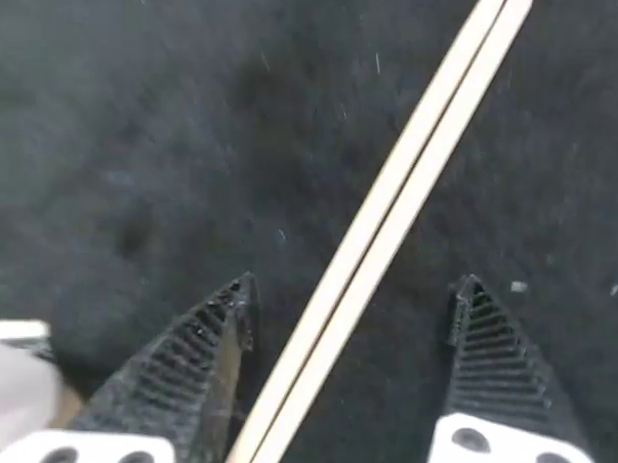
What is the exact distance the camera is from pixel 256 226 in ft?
0.492

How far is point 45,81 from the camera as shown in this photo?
17.4 centimetres

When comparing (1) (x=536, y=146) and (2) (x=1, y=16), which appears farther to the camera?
(2) (x=1, y=16)

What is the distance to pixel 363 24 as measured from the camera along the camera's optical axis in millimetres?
160

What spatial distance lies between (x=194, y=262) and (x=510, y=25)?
0.418 feet

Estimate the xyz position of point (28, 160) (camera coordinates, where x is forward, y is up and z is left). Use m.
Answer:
(0.167, 0.026, 0.102)

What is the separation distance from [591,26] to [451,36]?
0.043m

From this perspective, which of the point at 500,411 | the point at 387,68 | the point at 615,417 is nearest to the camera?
the point at 500,411

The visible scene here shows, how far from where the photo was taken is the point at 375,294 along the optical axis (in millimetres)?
140

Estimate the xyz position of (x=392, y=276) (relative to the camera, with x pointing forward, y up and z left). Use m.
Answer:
(0.141, -0.013, -0.025)

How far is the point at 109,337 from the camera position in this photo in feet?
0.488

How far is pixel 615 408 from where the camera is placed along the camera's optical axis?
0.409 feet

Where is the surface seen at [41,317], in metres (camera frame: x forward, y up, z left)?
(0.154, -0.029, 0.089)

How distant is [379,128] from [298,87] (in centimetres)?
3.2

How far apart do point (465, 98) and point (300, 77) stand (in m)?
0.054

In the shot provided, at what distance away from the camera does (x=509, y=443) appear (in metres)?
0.077

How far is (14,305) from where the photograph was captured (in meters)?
0.156

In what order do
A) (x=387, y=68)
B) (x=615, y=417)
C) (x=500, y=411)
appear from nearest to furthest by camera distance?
1. (x=500, y=411)
2. (x=615, y=417)
3. (x=387, y=68)

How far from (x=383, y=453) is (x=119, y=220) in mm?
111

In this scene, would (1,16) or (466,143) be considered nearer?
(466,143)

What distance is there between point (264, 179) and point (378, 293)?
0.052 metres

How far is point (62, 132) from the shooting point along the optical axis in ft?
0.551
